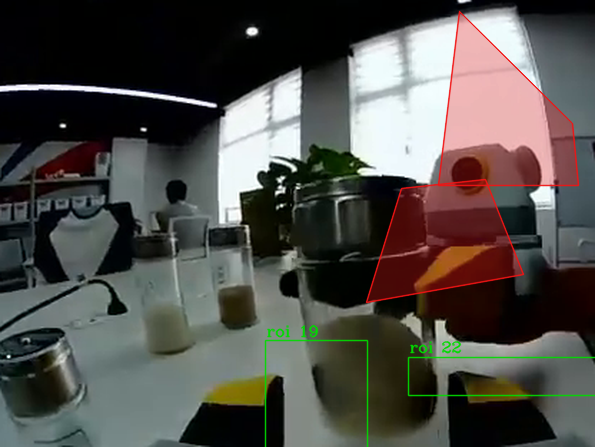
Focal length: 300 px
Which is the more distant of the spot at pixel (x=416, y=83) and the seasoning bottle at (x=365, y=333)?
The spot at pixel (x=416, y=83).
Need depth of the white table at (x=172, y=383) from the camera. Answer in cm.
22.0cm.
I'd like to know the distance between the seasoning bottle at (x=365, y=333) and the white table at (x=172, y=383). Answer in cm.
21.9cm.
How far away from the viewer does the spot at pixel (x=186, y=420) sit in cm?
16.7cm.
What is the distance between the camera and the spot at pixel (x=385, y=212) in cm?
8.4cm.
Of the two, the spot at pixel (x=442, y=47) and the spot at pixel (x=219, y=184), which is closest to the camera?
The spot at pixel (x=442, y=47).
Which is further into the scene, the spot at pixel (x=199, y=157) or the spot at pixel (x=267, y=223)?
The spot at pixel (x=199, y=157).
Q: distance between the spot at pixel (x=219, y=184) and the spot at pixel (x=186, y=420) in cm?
441.5cm.
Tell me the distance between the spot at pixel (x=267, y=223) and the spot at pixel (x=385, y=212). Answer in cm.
100.4cm.
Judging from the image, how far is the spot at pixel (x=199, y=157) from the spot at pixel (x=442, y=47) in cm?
389.5cm.
